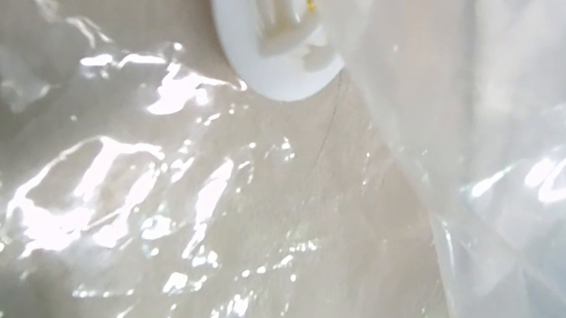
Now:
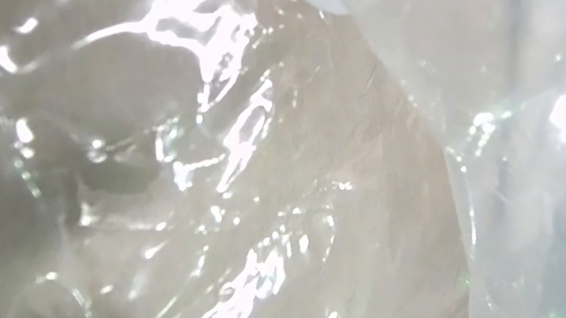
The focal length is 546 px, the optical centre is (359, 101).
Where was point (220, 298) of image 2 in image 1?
out of view
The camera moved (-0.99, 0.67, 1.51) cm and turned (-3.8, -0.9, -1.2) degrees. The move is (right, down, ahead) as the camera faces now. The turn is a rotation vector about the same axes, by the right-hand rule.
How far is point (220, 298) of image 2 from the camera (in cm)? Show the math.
Match in image 1: out of view, so can't triangulate
Estimated depth ≈ 11.2 cm
